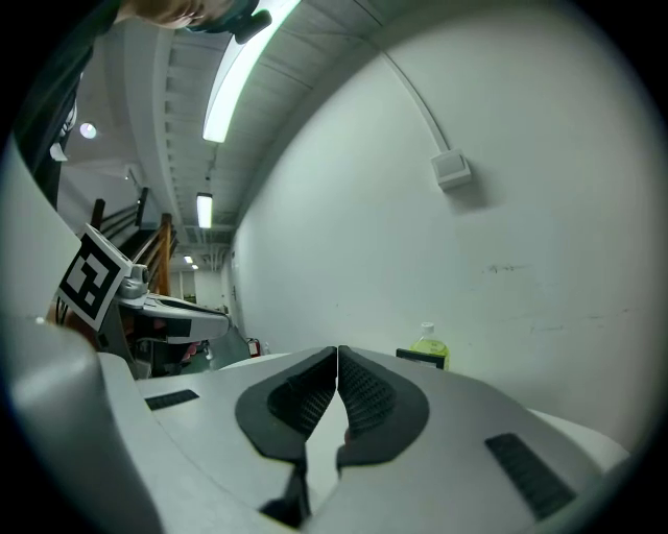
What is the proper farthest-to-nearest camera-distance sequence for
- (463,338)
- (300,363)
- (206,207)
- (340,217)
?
(206,207), (340,217), (463,338), (300,363)

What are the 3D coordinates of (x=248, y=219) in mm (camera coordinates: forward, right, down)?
(2004, -1254, -677)

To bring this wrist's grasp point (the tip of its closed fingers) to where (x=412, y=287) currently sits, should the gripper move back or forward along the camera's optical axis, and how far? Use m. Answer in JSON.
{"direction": "forward", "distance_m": 0.343}

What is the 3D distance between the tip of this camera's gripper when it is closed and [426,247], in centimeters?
41.8

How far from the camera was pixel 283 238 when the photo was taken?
3.659 ft

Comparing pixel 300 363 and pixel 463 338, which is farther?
pixel 463 338

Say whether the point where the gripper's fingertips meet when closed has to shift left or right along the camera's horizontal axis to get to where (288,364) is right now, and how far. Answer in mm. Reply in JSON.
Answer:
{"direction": "left", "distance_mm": 22}

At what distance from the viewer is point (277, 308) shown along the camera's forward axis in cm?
124.4

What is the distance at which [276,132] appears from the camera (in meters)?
1.31

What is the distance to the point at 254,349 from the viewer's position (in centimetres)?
166.6

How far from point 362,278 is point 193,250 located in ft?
16.09

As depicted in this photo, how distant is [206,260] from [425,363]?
17.618ft

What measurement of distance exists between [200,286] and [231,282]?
1.56m

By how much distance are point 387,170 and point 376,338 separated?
60.4 cm

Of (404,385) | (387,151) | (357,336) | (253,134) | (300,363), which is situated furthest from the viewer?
(253,134)

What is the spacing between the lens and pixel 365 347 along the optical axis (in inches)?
22.71

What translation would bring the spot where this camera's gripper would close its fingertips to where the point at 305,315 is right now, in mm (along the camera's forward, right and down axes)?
(803, -188, 234)

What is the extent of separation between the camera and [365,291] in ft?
1.91

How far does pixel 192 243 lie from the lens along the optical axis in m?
3.23

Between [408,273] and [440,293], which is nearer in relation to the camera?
[440,293]

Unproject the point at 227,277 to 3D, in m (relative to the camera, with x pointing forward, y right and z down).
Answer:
(3.803, -3.036, 0.286)

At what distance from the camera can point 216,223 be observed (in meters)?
2.80

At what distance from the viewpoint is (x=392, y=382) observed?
0.06m

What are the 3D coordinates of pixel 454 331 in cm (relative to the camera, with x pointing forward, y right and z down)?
(35.3, 31.4, 17.2)

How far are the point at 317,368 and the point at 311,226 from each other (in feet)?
2.68

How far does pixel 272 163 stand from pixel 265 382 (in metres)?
1.81

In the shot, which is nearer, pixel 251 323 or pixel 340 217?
pixel 340 217
